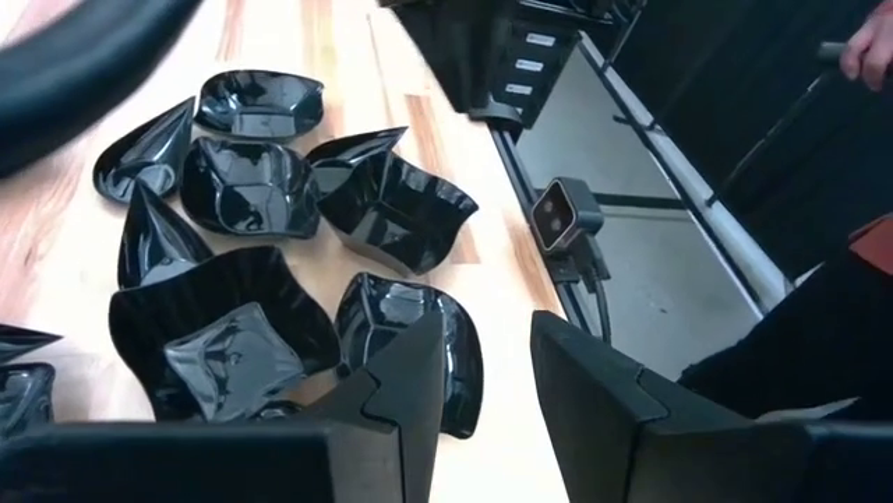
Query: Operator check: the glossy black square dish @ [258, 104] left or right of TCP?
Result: I'd say left.
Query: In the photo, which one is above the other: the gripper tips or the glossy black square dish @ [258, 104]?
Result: The glossy black square dish @ [258, 104] appears above the gripper tips in the photo.
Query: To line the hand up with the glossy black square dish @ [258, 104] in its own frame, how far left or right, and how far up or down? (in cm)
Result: It's 16.0 centimeters to the left and 4.7 centimeters up.
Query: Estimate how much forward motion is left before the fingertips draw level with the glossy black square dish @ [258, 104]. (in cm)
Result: About 27.3 centimeters along the axis.
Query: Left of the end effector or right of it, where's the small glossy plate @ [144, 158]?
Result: Left, no doubt.
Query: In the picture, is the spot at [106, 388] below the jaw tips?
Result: Yes.
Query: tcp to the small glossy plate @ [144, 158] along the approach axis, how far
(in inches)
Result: Around 7.9 inches to go.
